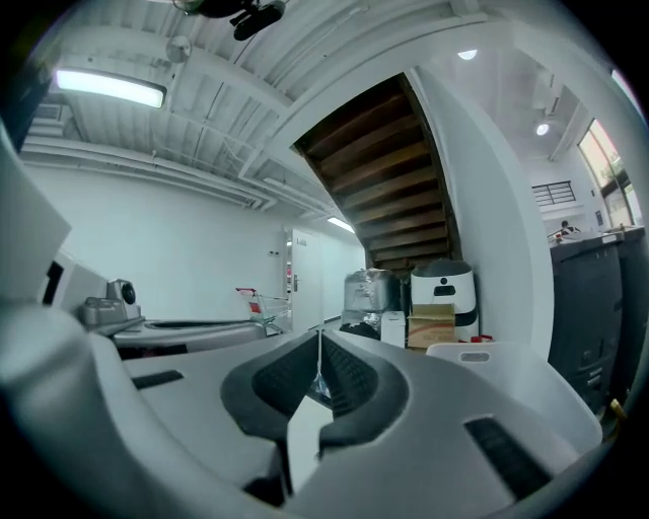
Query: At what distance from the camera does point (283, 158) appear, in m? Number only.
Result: 1.56
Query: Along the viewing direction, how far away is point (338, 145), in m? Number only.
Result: 1.44
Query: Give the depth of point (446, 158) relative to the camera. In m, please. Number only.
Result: 1.18
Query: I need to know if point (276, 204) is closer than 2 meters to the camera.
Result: no
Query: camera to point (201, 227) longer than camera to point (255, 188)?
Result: no
